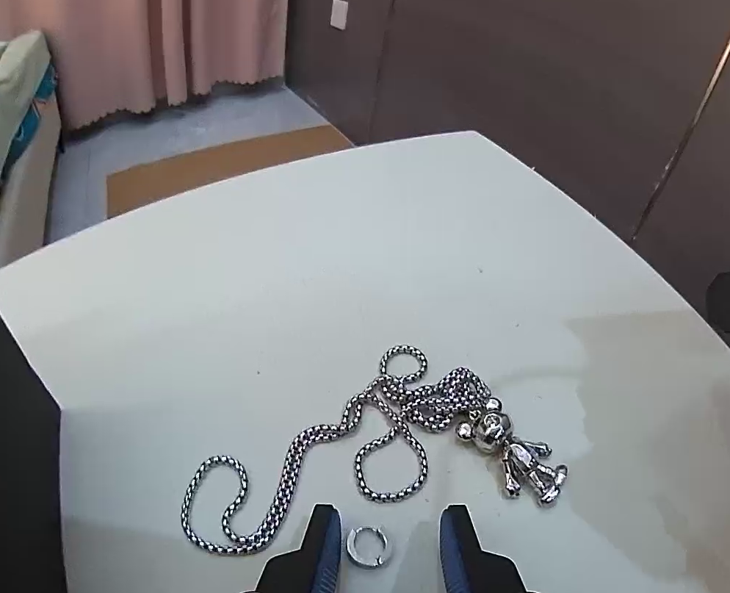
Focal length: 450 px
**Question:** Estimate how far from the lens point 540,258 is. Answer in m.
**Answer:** 0.206 m

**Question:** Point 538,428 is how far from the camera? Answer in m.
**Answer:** 0.140 m

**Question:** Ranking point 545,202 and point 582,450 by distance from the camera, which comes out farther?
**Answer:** point 545,202

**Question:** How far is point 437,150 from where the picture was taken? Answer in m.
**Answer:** 0.272 m

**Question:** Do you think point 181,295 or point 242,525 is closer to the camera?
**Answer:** point 242,525

